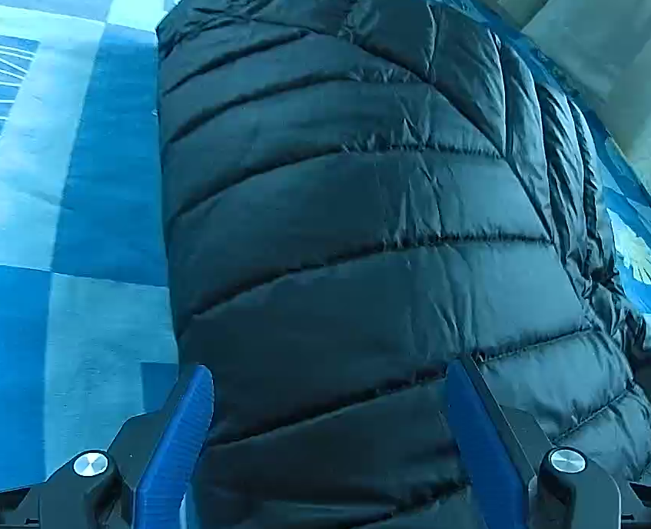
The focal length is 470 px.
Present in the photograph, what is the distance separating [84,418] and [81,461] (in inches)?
4.63

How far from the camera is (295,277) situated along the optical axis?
15.9cm

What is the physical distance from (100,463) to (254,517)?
0.242 feet

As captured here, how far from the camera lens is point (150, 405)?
188mm

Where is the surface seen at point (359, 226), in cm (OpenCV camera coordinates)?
(1.2, -1.4, 16.7)

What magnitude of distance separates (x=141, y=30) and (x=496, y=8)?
0.946m

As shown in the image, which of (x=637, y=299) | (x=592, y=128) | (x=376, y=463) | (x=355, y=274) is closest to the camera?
(x=376, y=463)

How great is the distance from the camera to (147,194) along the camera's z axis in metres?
0.249

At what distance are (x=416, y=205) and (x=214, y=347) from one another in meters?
0.090

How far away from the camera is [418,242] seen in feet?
0.545

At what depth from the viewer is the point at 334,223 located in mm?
168

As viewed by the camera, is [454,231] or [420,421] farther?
[454,231]

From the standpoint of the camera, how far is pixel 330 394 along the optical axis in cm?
14.0

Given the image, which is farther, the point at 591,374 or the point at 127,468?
the point at 591,374

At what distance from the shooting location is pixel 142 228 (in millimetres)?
236

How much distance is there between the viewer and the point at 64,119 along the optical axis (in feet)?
0.803

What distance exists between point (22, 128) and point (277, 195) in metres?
0.174

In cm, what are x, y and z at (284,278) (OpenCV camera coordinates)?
(-1.4, 0.5, 16.0)

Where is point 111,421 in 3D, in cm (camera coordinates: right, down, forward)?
(-9.0, 6.6, 17.5)

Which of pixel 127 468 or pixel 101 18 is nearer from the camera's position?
pixel 127 468

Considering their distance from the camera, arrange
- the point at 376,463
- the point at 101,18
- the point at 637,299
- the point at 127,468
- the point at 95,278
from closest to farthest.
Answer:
the point at 127,468 < the point at 376,463 < the point at 95,278 < the point at 101,18 < the point at 637,299

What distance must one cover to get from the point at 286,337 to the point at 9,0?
358 millimetres

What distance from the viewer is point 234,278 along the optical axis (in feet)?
0.545
